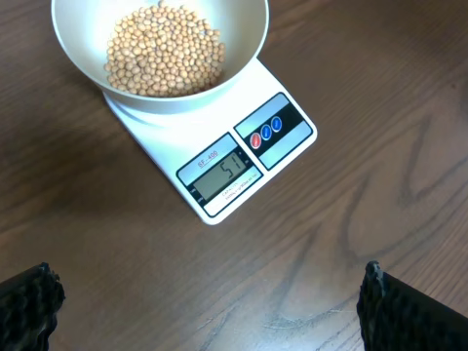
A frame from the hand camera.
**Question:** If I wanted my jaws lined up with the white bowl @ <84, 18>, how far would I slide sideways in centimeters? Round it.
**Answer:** 11 centimeters left

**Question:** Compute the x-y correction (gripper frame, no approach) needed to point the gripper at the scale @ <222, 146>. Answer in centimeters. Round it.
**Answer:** 1 centimeter right, 4 centimeters down

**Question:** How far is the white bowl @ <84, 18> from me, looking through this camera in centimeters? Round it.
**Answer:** 27 centimeters

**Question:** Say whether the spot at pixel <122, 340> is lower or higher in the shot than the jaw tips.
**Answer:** lower

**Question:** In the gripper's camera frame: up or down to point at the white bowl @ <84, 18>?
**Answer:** up

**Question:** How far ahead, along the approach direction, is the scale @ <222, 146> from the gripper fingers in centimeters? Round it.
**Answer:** 22 centimeters

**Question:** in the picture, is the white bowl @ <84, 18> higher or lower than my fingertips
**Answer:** higher

